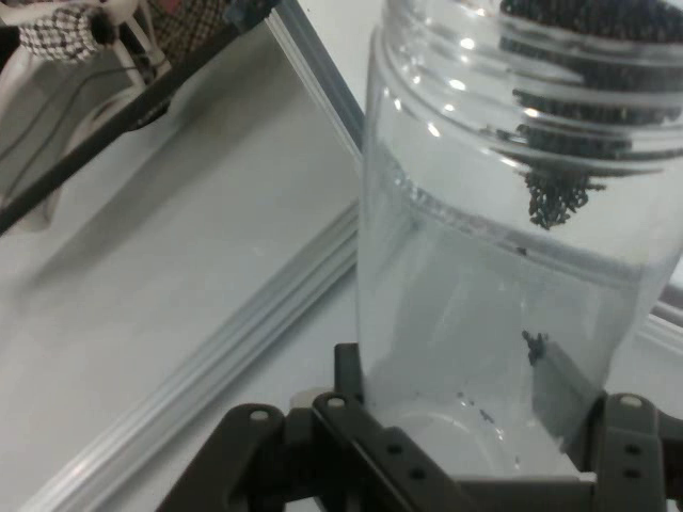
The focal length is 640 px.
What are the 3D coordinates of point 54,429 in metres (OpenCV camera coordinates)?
(-0.531, 0.323, 1.210)

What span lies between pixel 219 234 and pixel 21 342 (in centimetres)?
52.2

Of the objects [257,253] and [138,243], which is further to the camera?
[138,243]

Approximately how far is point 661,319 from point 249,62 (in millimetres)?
1692

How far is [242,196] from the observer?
4.955 feet

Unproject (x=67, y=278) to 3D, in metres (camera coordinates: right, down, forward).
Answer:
(-0.676, 0.057, 1.608)

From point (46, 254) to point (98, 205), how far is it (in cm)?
19.4

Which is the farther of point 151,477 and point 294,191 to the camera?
point 294,191

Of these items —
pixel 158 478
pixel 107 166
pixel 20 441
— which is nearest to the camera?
pixel 158 478

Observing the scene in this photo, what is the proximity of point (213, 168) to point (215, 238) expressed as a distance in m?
0.315

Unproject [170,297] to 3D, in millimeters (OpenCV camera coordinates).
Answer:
(-357, 86, 1350)

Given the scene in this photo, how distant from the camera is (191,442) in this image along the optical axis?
0.987 m

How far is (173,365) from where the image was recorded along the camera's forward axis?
3.874 ft

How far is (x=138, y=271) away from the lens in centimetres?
148.6

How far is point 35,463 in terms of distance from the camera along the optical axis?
1166 millimetres

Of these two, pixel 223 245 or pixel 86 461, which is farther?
pixel 223 245

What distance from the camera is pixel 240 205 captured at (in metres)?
1.484

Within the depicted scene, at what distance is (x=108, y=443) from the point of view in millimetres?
1020

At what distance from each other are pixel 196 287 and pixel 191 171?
506 mm

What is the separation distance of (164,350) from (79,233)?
70.2 cm

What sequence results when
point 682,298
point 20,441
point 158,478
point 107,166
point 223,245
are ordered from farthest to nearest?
point 107,166
point 223,245
point 20,441
point 158,478
point 682,298

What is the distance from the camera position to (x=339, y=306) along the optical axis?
104.1cm

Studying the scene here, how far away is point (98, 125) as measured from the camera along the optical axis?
171.4 cm
